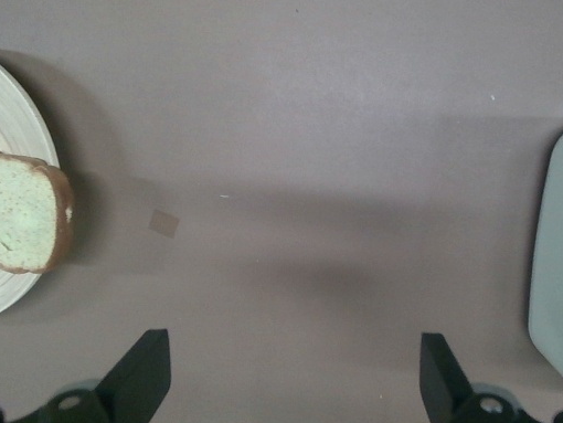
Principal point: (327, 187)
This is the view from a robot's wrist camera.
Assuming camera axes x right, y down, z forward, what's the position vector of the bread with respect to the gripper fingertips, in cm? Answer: -29.5, -3.7, 25.2
